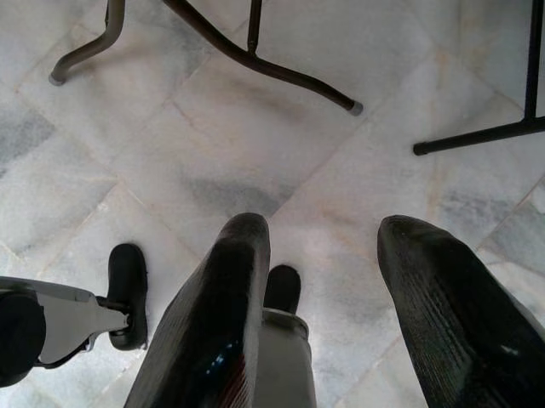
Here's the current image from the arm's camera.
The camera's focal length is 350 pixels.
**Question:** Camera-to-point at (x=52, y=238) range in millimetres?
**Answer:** 674 millimetres

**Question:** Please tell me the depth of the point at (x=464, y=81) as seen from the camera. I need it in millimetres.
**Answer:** 674 millimetres

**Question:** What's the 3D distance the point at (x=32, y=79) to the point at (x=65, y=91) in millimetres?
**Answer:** 79 millimetres

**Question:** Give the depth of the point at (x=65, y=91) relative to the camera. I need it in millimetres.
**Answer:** 707 millimetres

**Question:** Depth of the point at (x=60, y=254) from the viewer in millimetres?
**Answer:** 669 millimetres

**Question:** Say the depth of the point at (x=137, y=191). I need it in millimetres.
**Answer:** 674 millimetres

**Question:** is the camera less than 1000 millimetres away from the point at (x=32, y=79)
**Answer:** yes

